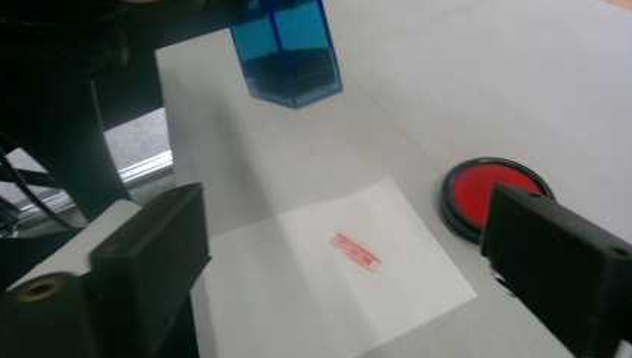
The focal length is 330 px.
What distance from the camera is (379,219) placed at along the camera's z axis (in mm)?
232

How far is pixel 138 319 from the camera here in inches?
2.41

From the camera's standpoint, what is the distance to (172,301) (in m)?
0.074

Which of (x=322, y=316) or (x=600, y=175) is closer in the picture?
(x=322, y=316)

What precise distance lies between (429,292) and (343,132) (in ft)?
0.501

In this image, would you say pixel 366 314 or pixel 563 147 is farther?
pixel 563 147

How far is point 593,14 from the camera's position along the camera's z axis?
1.161 ft

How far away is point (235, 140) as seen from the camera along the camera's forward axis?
12.16 inches

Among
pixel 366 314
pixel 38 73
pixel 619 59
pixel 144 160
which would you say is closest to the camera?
pixel 366 314

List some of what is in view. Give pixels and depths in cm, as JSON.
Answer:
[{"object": "red imprint", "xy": [355, 251], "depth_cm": 22.0}]

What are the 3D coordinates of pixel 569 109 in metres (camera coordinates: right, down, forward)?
(0.210, -0.057, 0.272)

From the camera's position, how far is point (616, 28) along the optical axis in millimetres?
333

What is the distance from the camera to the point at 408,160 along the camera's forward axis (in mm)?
263

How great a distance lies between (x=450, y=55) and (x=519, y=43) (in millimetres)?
71

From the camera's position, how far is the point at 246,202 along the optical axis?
10.23 inches

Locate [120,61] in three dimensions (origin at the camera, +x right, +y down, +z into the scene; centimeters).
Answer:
(-19.5, -11.7, 32.6)

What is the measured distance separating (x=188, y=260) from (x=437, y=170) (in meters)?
0.211

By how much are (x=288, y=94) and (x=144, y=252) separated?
0.240 ft
